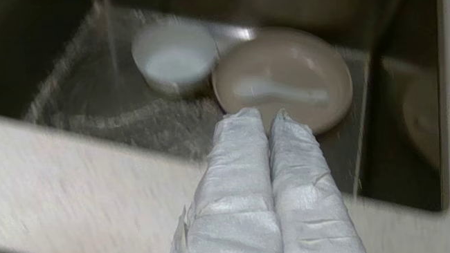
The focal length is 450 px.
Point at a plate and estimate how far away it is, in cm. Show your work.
Location: (284, 83)
Edges: (211, 77), (353, 83)
Span in the image = √((353 - 211)² + (83 - 77)²) = 142 px
Physical span ≈ 18.8 cm
Depth = focal length · physical span / span in the image = 450 · 18.8 / 142 = 59.6 cm
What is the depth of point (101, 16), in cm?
69.4
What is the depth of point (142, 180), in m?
0.299
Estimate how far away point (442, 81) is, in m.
0.378
